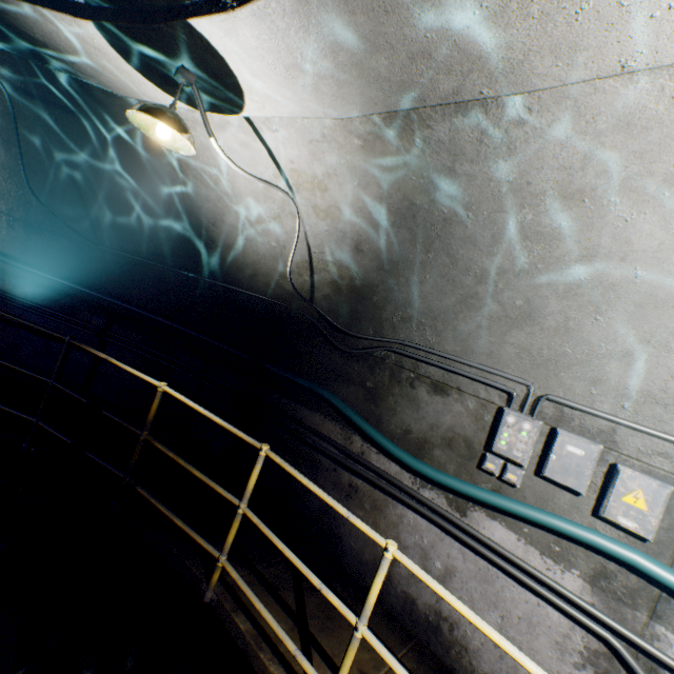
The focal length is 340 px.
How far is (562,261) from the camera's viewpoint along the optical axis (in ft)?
7.73

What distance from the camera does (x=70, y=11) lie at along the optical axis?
2422mm

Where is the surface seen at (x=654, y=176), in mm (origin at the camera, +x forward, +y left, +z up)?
(1763, -1661, 840)

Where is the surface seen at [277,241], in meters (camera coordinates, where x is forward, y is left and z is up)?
(4.09, 0.72, 1.16)

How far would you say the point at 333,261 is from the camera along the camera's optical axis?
3770mm

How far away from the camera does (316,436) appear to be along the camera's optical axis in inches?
160

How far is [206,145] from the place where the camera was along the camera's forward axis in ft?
11.8

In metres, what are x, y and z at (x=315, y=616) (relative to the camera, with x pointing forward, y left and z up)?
(2.88, 0.18, -2.39)

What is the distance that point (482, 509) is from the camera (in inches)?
118

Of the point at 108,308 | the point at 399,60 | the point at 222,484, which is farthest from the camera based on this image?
the point at 108,308

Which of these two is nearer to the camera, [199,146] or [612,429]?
[612,429]

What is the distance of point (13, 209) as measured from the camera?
490 centimetres

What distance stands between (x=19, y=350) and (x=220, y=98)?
495 cm

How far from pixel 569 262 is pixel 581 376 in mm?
880

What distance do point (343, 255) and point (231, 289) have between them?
1863mm

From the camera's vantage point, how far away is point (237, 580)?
2602mm

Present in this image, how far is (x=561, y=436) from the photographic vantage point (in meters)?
2.57

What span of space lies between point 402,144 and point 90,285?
4.97m

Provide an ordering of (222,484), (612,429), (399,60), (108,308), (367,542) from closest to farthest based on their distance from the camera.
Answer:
1. (399,60)
2. (612,429)
3. (367,542)
4. (222,484)
5. (108,308)

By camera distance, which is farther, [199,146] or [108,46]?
[199,146]

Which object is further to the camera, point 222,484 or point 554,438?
point 222,484

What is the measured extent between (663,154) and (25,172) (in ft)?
20.2

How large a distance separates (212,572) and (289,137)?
3860 mm
